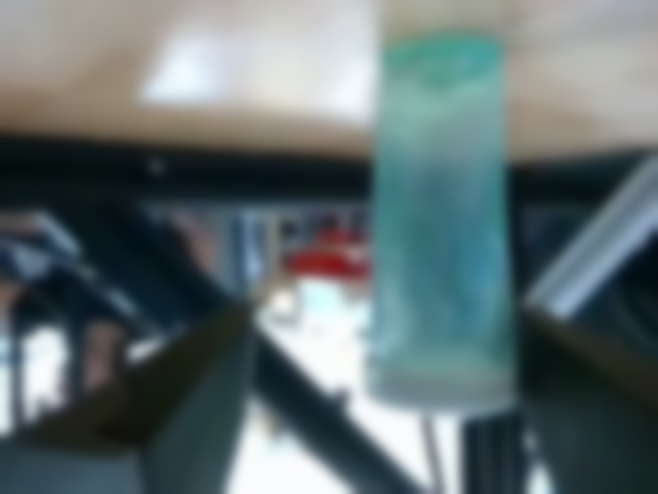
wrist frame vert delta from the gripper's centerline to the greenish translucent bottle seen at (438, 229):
Up by 2 centimetres.
